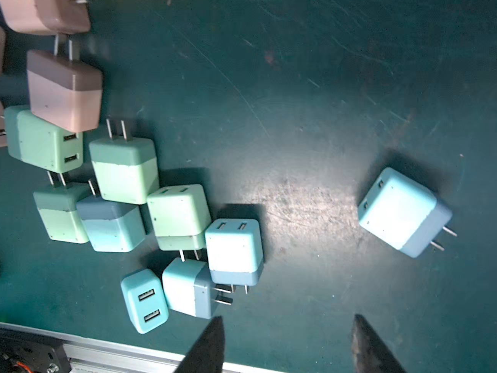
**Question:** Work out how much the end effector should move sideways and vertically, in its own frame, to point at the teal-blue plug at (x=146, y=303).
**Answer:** 122 mm left, 91 mm down

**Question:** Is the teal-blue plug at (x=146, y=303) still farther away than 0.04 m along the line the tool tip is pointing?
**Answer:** yep

